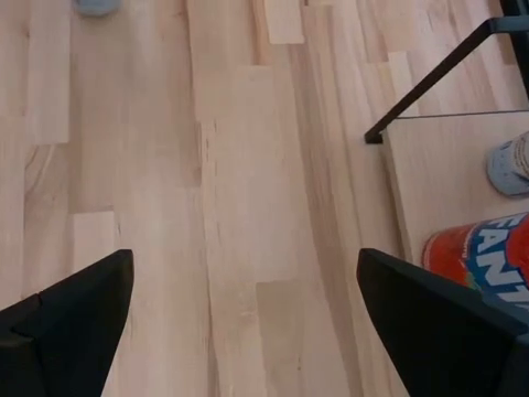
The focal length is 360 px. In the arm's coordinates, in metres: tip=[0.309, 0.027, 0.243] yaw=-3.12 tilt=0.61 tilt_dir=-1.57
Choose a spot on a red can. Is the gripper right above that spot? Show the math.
Red can: pixel (504, 255)
Spot straight below the gripper: (223, 283)
Error right in the picture ≈ 0.176 m
Error up in the picture ≈ 0.013 m
Picture right, in the arm's axes = (cos(yaw), sin(yaw)) = (cos(-3.12), sin(-3.12)) = (-1.000, -0.022)
Picture up, in the arm's axes = (-sin(yaw), cos(yaw)) = (0.022, -1.000)
Move = error right × picture right + error up × picture up = 0.176 × (-1.000, -0.022) + 0.013 × (0.022, -1.000) = (-0.176, -0.017) m
New position = tip + move = (0.309, 0.027) + (-0.176, -0.017) = (0.133, 0.010) m
Distance to move = √((-0.176)² + (-0.017)²) = 0.177 m
Lined up (within 0.02 m)? 0.177 ≥ 0.02, so no
